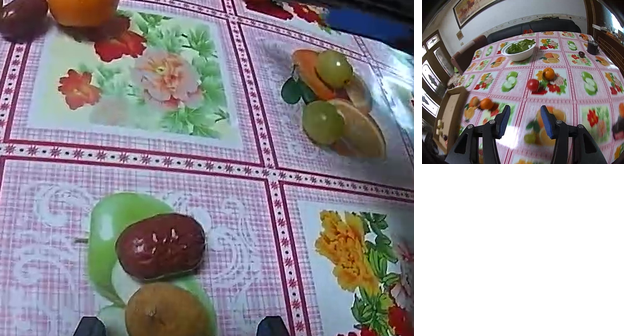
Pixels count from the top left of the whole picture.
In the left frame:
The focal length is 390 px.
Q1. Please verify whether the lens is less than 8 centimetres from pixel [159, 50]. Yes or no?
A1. no

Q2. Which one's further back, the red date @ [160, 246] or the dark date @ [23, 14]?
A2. Farther: the dark date

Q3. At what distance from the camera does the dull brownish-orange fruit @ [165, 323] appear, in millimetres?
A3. Close to 107 millimetres.

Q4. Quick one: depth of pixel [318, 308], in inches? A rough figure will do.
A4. Roughly 6 inches.

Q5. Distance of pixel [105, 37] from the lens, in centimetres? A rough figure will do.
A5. Roughly 19 centimetres.

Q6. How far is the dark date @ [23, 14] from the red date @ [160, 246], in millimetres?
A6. About 132 millimetres apart.

